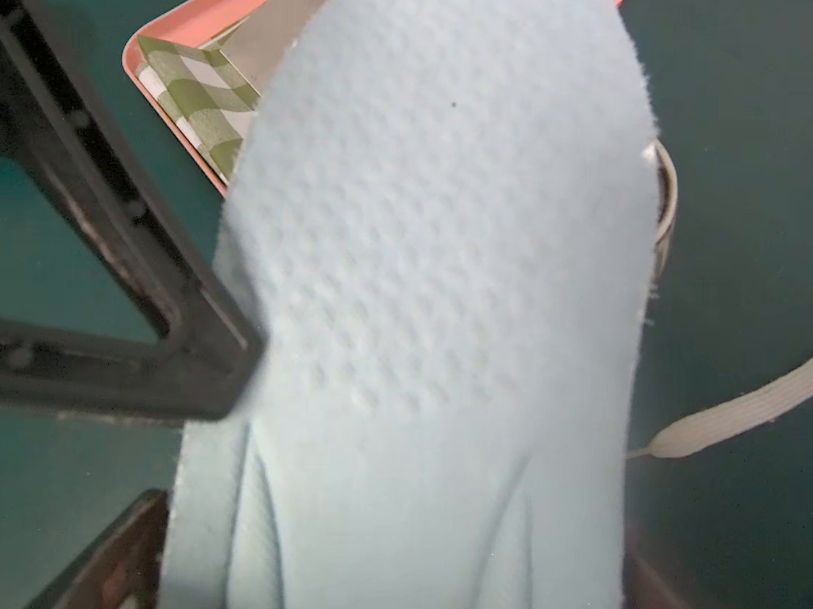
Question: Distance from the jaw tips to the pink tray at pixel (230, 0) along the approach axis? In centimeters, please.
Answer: Approximately 36.5 centimetres

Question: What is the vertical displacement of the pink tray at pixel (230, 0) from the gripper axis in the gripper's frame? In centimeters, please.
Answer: Up: 7.7 centimetres

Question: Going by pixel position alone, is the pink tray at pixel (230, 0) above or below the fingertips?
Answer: Above

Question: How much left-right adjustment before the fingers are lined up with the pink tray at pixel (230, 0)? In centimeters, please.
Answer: Left: 10.4 centimetres

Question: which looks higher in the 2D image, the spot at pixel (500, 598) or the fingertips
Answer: The fingertips

